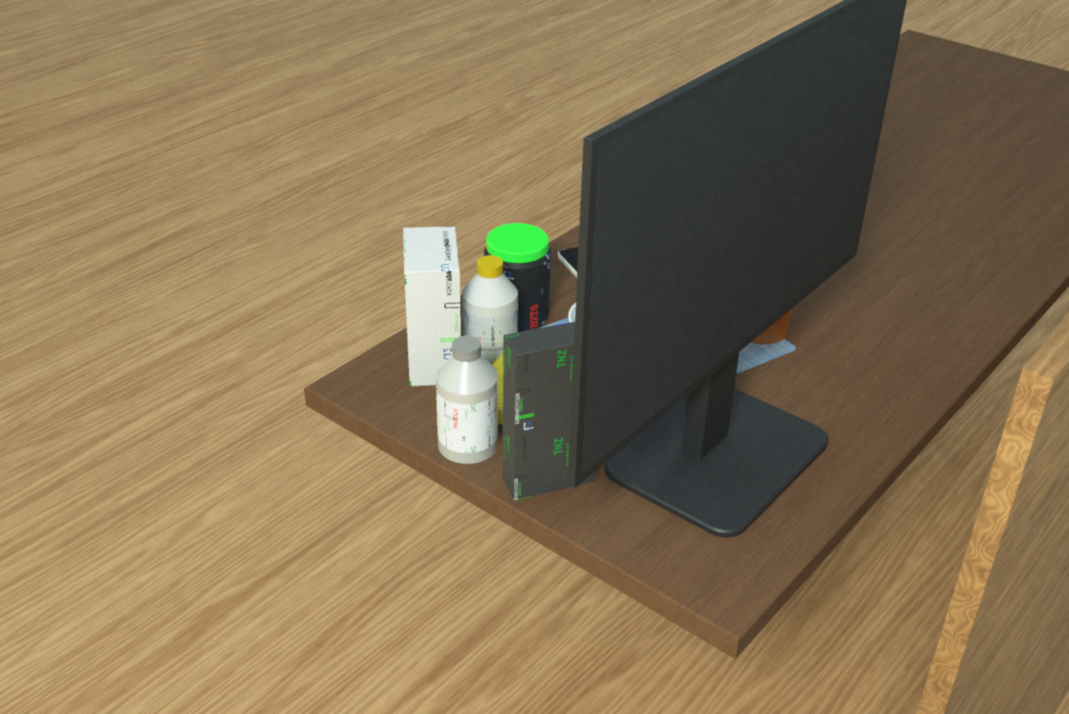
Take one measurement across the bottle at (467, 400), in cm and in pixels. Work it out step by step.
Real span ≈ 6.3 cm
Opposite edges: (437, 400), (497, 400)
Span in the image = 497 − 437 = 60 px
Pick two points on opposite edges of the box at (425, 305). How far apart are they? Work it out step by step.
Real span ≈ 6.0 cm
Opposite edges: (405, 307), (460, 304)
Span in the image = √((460 − 405)² + (307 − 304)²) = 55 px
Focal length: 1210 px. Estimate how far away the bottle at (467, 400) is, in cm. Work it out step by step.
Distance = focal length × real span ÷ span in the image = 1210 × 6.3 ÷ 60 = 127.0 cm
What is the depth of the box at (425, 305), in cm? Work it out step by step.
Distance = focal length × real span ÷ span in the image = 1210 × 6.0 ÷ 55 = 132.0 cm
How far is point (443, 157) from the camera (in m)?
3.56
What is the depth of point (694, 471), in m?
1.28
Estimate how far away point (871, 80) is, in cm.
124.6
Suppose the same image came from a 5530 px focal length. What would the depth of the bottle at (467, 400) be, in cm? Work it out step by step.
Distance = focal length × real span ÷ span in the image = 5530 × 6.3 ÷ 60 = 580.6 cm
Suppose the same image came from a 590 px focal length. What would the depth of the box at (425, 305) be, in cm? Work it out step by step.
Distance = focal length × real span ÷ span in the image = 590 × 6.0 ÷ 55 = 64.4 cm
